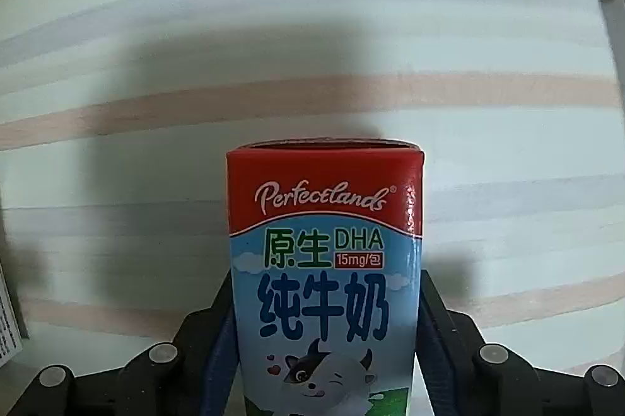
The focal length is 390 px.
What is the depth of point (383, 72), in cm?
13.3
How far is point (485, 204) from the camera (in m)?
0.132
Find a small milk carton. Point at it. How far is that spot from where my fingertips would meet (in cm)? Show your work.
Where the fingertips would meet: pixel (329, 286), depth ≈ 12.9 cm
Small milk carton: pixel (325, 219), depth ≈ 9.1 cm
Forward = object depth − fingertip depth = 9.1 − 12.9 = -3.8 cm
Right of the fingertips ≈ -0.1 cm
Down from the fingertips ≈ -2.7 cm
Straight-line distance = √(forward² + right² + down²) = √((-3.8)² + (-0.1)² + (-2.7)²) = 4.7 cm
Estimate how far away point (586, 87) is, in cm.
13.0
